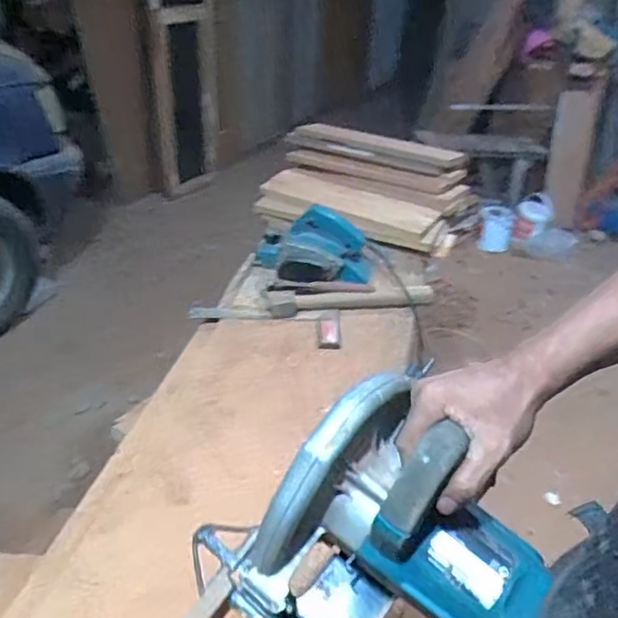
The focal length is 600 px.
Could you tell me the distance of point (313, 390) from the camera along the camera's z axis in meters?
1.078

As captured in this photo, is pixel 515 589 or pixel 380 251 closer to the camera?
pixel 515 589

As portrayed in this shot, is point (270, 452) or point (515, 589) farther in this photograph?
point (270, 452)

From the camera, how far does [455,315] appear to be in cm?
258.8

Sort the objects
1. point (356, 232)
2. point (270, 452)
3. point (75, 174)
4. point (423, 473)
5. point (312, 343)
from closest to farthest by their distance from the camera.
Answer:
1. point (423, 473)
2. point (270, 452)
3. point (312, 343)
4. point (356, 232)
5. point (75, 174)

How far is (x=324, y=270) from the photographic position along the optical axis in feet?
4.260

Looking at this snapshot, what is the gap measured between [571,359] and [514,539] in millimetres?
154

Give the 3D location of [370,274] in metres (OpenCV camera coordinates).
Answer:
(0.136, -0.075, 1.329)

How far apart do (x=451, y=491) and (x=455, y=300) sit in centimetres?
232.3

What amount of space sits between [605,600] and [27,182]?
2.606 m

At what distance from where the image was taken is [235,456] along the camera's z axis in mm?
938

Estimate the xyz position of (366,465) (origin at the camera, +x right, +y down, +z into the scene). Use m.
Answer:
(0.048, 0.131, 0.504)

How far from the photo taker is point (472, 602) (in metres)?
0.452

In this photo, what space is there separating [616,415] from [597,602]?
18.00 inches

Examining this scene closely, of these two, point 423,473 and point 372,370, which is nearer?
point 423,473

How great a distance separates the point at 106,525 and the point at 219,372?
0.340 metres

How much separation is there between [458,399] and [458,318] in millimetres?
2188

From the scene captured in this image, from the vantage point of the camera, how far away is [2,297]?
2.469m

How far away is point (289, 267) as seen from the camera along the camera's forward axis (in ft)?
4.332

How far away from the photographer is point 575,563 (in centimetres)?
35.1

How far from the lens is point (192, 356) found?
3.682ft

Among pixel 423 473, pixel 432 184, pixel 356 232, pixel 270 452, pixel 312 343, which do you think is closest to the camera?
pixel 423 473

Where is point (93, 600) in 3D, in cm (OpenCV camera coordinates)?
(-26.6, 36.1, 74.4)
